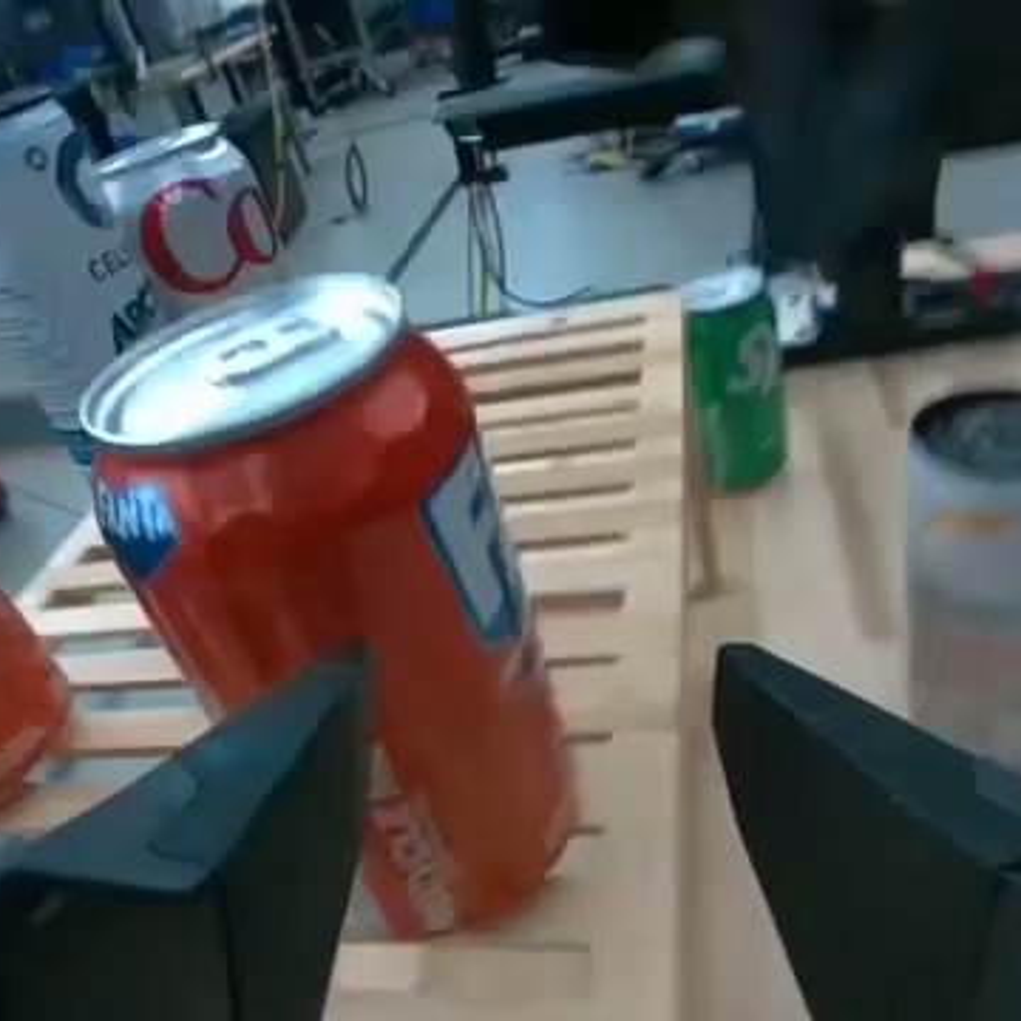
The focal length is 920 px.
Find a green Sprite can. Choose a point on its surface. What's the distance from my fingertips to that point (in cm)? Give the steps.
Where the fingertips would meet: at (547, 679), depth: about 11.0 cm
Green Sprite can: at (733, 344), depth: about 50.9 cm
Forward = object depth - fingertip depth = 50.9 - 11.0 = 39.9 cm
Right of the fingertips: about 14.0 cm
Down from the fingertips: about -11.6 cm
Straight-line distance = sqrt(forward^2 + right^2 + down^2) = sqrt(39.9^2 + 14.0^2 + (-11.6)^2) = 43.8 cm
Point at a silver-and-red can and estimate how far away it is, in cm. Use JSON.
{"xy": [180, 185], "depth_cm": 35.5}
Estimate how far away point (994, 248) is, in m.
0.696
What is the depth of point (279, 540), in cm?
13.1
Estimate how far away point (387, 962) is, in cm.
19.0
